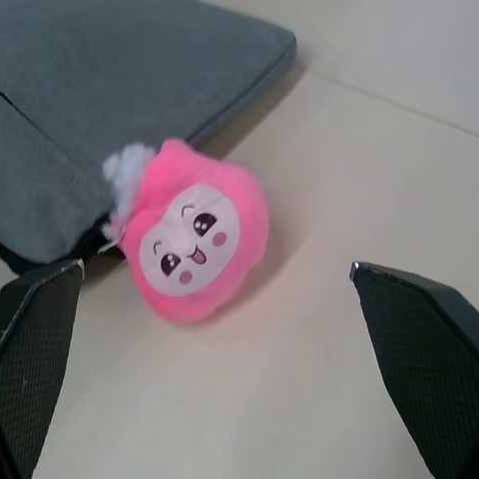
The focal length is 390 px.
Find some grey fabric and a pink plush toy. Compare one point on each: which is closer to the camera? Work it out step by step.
Grey fabric: pixel (83, 79), depth ~ 29.7 cm
Pink plush toy: pixel (190, 225), depth ~ 20.3 cm
Comparison: 20.3 < 29.7
Closer to the camera: pink plush toy
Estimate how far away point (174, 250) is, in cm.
20.4
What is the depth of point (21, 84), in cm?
30.3
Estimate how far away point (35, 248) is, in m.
0.230
